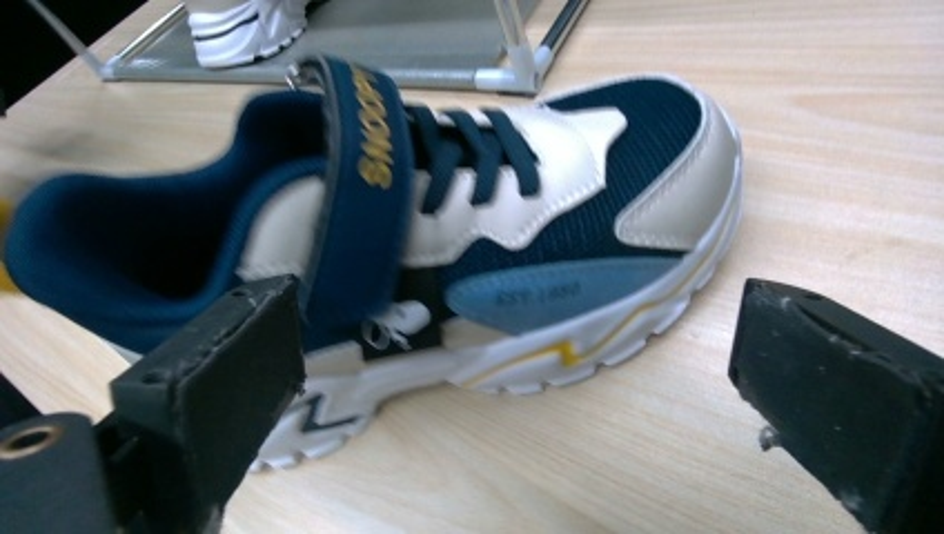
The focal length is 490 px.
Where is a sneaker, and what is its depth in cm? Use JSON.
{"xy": [499, 239], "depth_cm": 13.0}
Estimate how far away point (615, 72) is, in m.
0.245
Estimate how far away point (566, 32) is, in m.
0.270
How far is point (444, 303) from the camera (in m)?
0.129
